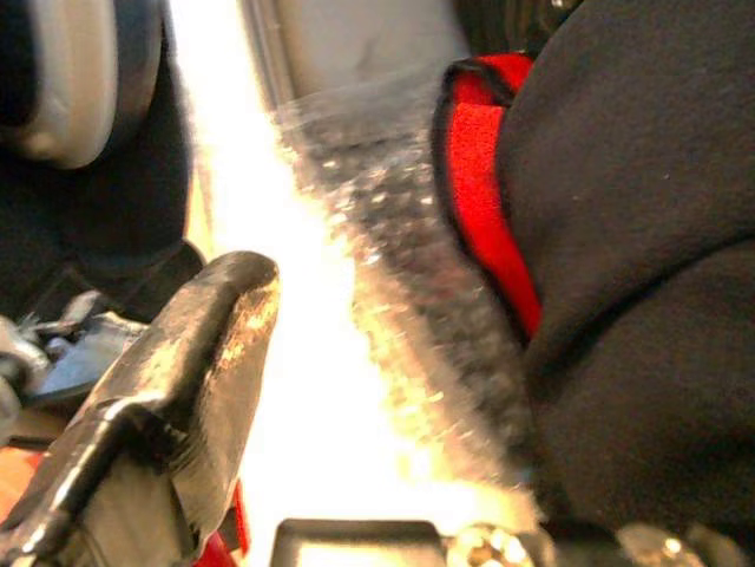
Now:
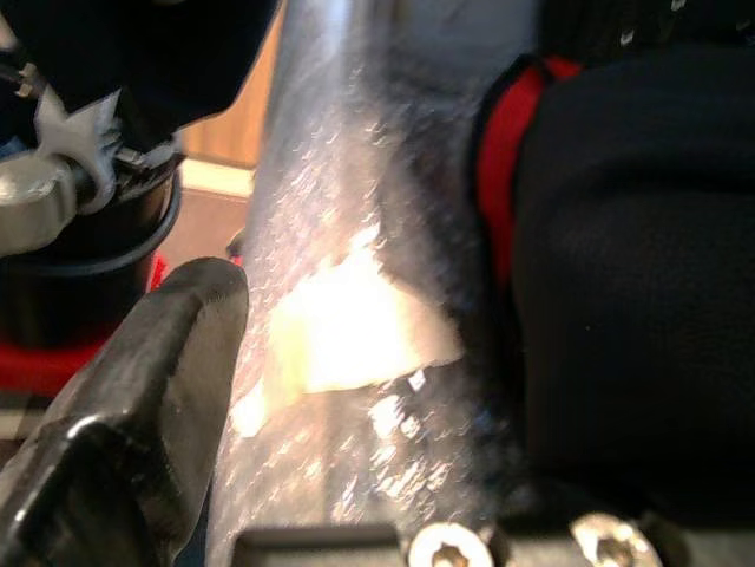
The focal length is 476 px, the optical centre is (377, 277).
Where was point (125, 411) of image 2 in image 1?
on the gripper
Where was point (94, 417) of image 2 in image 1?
on the gripper
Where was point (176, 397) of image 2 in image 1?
on the gripper
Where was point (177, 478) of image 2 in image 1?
on the gripper
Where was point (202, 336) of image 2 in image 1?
on the gripper
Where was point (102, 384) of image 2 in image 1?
on the gripper
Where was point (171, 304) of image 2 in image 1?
on the gripper
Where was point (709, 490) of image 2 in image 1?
on the gripper
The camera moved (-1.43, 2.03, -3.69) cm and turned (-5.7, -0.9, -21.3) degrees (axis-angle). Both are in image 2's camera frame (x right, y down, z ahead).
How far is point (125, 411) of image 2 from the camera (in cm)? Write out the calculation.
In image 1: it moves with the camera, so can't triangulate
Depth ≈ 5.5 cm
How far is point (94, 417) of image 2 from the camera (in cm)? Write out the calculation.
In image 1: it moves with the camera, so can't triangulate
Depth ≈ 5.4 cm
